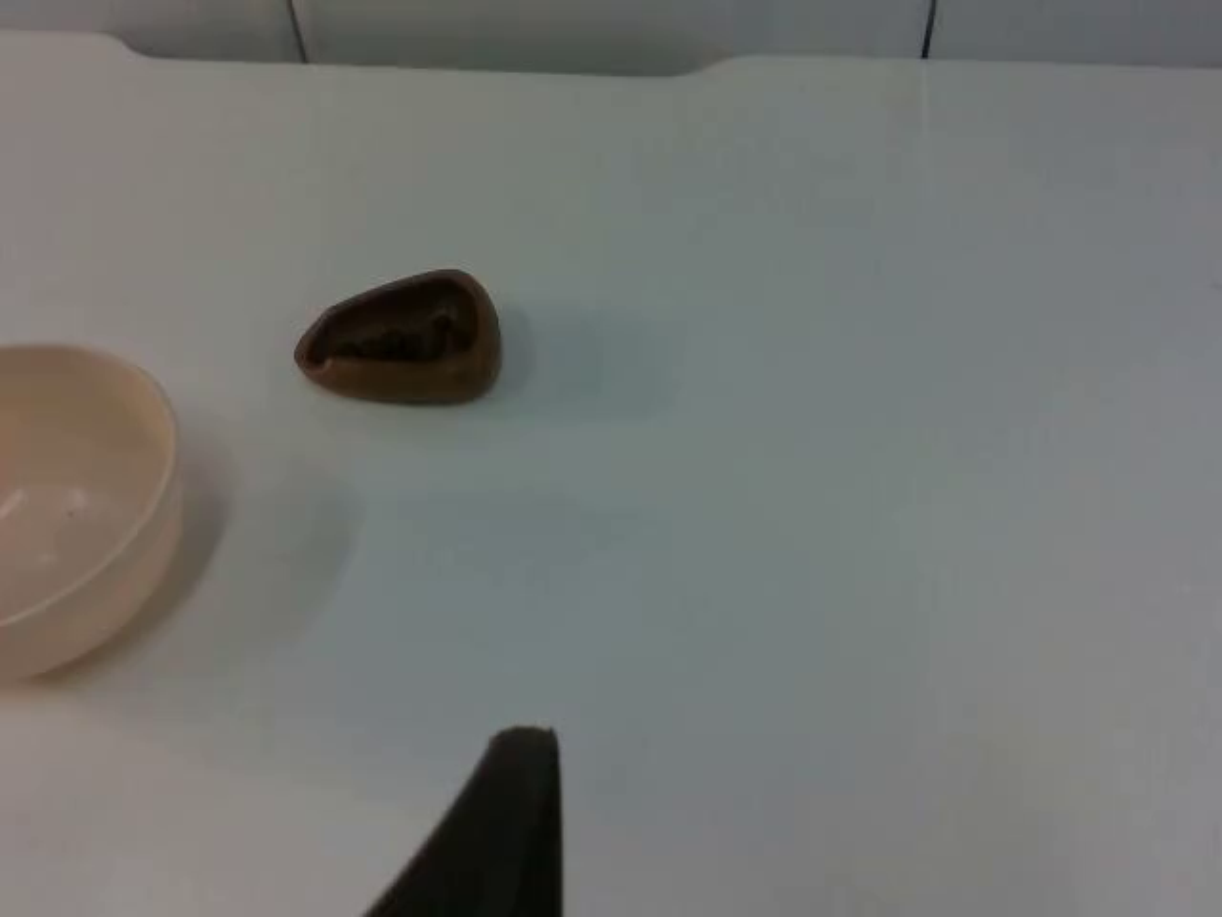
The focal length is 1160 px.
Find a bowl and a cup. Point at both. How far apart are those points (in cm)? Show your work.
Bowl: at (67, 495), depth ≈ 51.3 cm
Cup: at (401, 342), depth ≈ 54.3 cm
Gap in the image plane ≈ 15.7 cm
Depth gap = 54.3 - 51.3 = 3.0 cm
Straight-line distance = √(gap in the image plane² + depth gap²) = √(15.7² + 3.0²) = 16.0 cm
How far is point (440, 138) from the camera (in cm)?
68.2
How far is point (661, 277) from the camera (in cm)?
59.3
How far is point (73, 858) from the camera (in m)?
0.405
